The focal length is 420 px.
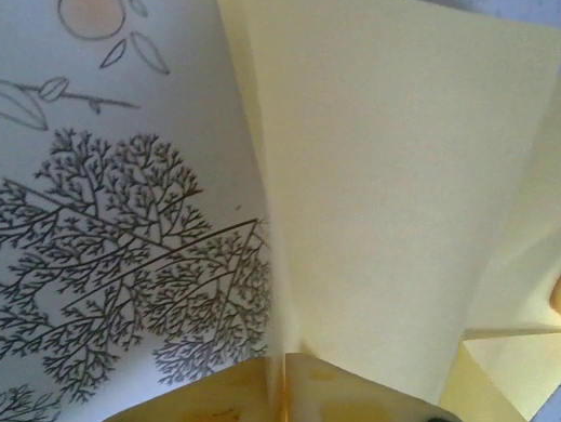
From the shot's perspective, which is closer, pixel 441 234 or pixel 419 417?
pixel 419 417

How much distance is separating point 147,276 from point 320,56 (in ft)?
0.24

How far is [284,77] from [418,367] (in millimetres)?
117

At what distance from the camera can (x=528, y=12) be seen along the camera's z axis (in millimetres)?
173

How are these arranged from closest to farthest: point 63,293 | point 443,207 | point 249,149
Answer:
point 63,293, point 249,149, point 443,207

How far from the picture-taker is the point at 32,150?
0.08 m

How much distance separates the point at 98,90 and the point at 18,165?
2.2cm

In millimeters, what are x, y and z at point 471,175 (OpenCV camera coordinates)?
(73, -13, 163)

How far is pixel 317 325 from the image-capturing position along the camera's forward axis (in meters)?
0.13

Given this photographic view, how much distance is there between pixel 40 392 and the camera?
87 millimetres

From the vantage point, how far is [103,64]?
8.6 centimetres

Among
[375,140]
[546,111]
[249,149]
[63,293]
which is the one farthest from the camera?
[546,111]

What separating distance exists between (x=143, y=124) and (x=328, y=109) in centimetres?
5.3

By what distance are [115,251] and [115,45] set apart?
0.04 meters

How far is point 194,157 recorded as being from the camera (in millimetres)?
100

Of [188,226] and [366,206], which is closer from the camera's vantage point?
[188,226]

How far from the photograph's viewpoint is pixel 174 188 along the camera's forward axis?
98 millimetres

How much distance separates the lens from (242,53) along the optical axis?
4.06 inches

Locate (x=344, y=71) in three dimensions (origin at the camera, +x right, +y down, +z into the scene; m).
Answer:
(0.018, -0.040, 0.121)

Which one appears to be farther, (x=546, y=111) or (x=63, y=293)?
(x=546, y=111)

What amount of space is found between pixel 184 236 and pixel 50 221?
1.15 inches

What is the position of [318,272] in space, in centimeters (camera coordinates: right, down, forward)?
(1.1, 1.8, 12.7)

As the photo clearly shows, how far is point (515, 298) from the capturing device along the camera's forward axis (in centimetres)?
16.4
